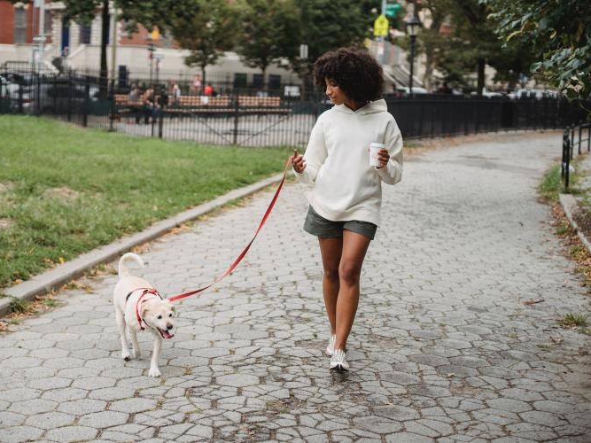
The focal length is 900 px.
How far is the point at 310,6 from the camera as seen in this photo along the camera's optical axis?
56025 millimetres

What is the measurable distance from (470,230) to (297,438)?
7.78 meters

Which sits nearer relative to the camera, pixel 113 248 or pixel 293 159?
pixel 293 159

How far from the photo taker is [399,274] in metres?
8.96

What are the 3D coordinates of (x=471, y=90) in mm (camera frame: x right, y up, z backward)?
(10825, 8026, -55165)

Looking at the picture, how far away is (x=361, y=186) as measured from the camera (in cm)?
555

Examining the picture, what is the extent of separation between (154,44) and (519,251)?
52252 millimetres

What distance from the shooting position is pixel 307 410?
5.00 metres

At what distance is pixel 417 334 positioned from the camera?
6.76 metres

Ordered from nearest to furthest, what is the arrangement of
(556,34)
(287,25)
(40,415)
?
(40,415)
(556,34)
(287,25)

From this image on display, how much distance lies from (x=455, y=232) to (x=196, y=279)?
4459mm

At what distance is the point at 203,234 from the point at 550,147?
19181 millimetres

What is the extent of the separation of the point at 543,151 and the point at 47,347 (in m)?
21.9

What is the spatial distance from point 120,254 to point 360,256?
4385mm

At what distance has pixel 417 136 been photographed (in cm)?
2740

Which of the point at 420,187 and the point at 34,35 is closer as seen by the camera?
the point at 420,187

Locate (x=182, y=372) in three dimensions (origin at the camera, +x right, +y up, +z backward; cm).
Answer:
(-71, -96, -566)

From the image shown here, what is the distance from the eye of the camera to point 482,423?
4.94 m

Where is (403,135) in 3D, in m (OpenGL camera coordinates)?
(3.10, 2.47, -25.70)

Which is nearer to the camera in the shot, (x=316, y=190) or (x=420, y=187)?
(x=316, y=190)

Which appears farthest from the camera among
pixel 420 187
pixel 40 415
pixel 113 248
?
pixel 420 187

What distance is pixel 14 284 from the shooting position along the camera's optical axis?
7.54 metres

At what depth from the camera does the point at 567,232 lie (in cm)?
1183
